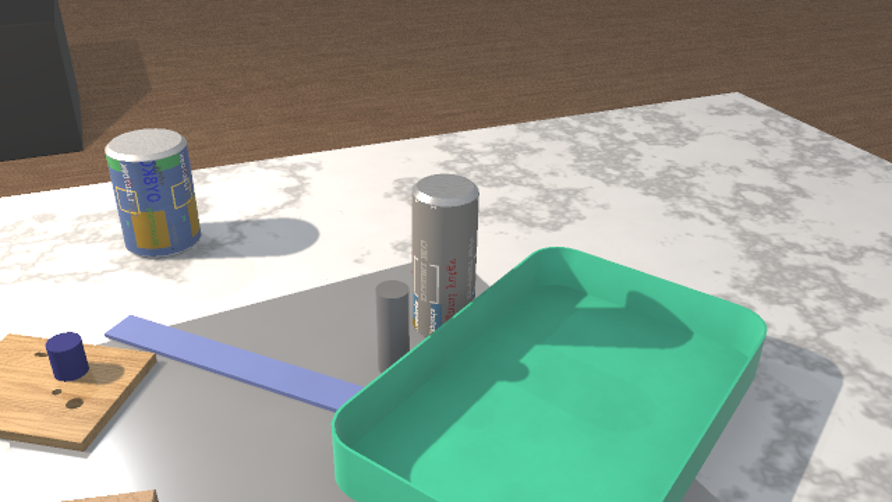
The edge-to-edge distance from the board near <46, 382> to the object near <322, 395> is 0.7 centimetres.
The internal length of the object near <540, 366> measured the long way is 30.9 centimetres.
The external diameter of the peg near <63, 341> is 2.5 centimetres.
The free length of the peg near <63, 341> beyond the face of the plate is 2.8 centimetres.
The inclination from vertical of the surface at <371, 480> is 0 deg.
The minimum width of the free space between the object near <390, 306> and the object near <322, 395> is 2.4 centimetres.
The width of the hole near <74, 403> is 1.3 centimetres.
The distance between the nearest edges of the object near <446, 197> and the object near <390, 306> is 3.1 centimetres.
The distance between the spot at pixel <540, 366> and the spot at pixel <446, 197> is 15.7 centimetres.
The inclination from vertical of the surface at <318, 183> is 90 deg.
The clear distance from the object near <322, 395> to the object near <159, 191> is 10.1 centimetres.
